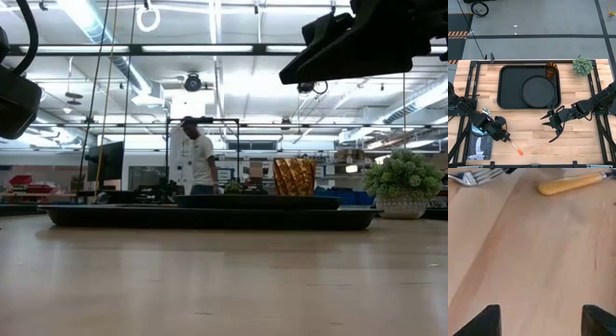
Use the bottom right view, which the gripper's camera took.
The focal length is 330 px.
Question: Distance of the spoon at [599, 175] from the lens in inches? Digits only.
Answer: 16.4

Question: Looking at this photo, what's the depth of the surface at [592, 246] in inches? Digits only.
Answer: 13.6

Question: i need the depth for the surface at [528, 261]
Answer in inches. Digits only.
Answer: 11.9

Question: Work out how far the surface at [568, 293] is from the camera's viewpoint. Answer in inches. Digits only.
Answer: 11.6

Question: How far into the scene is the surface at [487, 265], counting from the camera in inches? Digits only.
Answer: 11.1

Question: What's the camera's distance to the surface at [482, 304] in inches? Digits only.
Answer: 10.1

Question: Checking: how far is the surface at [605, 296] from my camera right now in inches? Digits only.
Answer: 12.2

